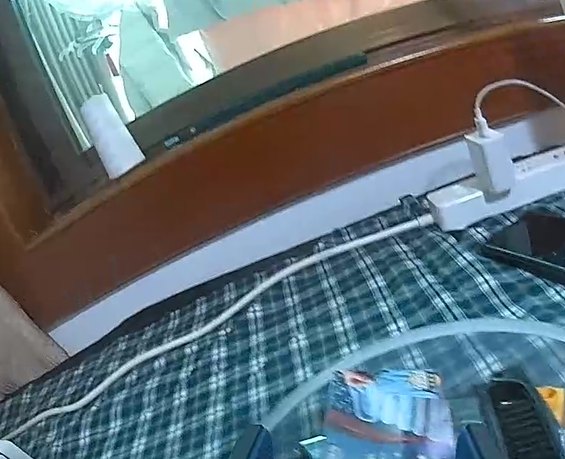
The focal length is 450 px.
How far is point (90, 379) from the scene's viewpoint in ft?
1.558

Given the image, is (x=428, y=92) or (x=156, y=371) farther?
(x=428, y=92)

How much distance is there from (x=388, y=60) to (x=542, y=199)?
22.8cm

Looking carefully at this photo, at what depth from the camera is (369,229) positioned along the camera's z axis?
0.487 m

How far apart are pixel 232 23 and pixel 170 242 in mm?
1244

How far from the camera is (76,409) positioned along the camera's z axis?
0.423 metres

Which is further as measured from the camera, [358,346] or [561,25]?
[561,25]

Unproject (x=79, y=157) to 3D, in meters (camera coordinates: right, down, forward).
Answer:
(-0.298, -0.115, 0.604)

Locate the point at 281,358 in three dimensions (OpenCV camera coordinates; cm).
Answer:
(-0.2, 9.9, 33.7)

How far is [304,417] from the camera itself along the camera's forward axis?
0.760 ft

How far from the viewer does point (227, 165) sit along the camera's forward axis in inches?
20.05

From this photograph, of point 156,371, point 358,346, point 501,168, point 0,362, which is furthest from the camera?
point 0,362

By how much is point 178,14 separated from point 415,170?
1.345 metres

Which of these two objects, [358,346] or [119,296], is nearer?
[358,346]

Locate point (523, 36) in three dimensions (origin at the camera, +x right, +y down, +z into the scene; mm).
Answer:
(271, -249, 450)

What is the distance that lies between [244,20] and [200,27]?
0.161 meters

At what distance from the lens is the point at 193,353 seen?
0.412 meters

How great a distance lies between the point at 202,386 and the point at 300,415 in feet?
0.482

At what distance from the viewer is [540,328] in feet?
0.648

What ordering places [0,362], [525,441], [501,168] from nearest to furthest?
[525,441]
[501,168]
[0,362]

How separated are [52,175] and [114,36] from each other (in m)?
1.192

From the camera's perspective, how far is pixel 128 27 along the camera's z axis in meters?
1.513

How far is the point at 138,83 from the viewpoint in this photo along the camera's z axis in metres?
1.567
